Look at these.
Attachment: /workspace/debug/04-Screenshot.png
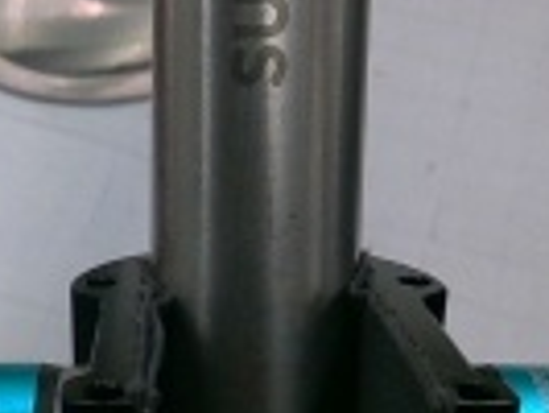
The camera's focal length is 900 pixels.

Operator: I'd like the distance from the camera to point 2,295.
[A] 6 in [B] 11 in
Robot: B
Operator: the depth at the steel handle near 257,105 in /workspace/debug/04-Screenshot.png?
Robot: 3 in
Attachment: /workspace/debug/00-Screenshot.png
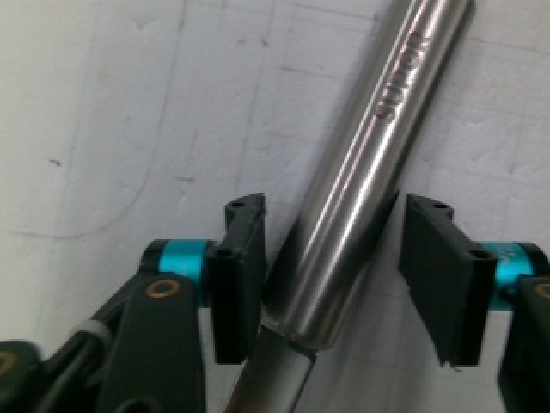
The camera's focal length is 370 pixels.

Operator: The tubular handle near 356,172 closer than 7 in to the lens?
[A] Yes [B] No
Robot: A
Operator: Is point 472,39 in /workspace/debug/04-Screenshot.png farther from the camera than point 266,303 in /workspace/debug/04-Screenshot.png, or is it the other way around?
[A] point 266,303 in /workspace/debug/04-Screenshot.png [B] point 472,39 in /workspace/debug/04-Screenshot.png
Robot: B
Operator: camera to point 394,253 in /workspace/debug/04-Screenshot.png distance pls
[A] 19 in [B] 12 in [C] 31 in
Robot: B
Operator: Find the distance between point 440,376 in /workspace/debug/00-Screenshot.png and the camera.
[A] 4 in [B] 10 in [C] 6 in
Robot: A
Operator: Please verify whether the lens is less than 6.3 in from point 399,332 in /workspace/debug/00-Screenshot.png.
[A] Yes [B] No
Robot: A
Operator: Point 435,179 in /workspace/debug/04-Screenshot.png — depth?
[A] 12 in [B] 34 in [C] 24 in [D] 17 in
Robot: A
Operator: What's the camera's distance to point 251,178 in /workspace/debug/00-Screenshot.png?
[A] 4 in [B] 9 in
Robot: A
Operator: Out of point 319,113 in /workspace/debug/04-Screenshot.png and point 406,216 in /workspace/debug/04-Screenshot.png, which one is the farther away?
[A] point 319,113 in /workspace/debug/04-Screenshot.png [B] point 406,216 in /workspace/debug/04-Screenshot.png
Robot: B
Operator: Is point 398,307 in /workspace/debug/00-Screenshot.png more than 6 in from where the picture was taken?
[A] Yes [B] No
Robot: B
